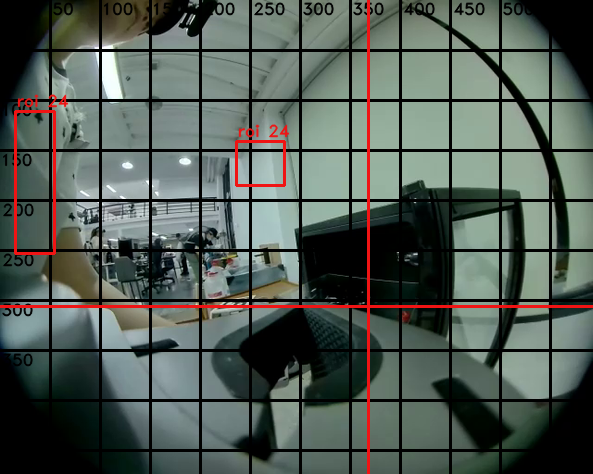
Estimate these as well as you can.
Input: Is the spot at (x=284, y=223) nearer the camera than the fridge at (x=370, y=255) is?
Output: No.
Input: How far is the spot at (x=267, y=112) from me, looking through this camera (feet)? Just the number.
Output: 4.4
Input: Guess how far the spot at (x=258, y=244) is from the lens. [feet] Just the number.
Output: 6.0
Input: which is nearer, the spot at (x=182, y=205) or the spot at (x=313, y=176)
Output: spot at (x=313, y=176)
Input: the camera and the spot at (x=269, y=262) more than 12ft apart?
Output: No.
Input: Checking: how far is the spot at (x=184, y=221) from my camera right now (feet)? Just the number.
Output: 17.0
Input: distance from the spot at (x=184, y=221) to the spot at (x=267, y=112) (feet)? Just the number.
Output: 20.0
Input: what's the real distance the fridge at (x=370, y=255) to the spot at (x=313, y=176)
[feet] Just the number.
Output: 2.9
